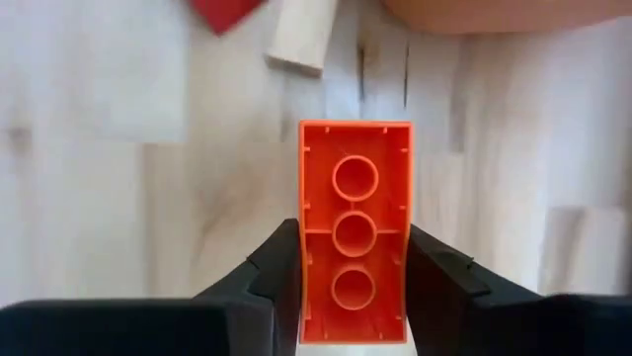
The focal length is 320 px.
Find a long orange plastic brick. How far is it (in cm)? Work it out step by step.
Position in the image: (354, 152)
Edges: (301, 232), (408, 232)
Size in pixels = 408 - 301 = 107 px
Physical size ≈ 3.0 cm
Distance from the camera = focal length · physical size / size in pixels = 320 · 3.0 / 107 = 9.0 cm
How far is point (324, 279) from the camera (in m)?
0.094
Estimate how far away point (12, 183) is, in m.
0.145
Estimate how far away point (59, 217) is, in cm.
14.7
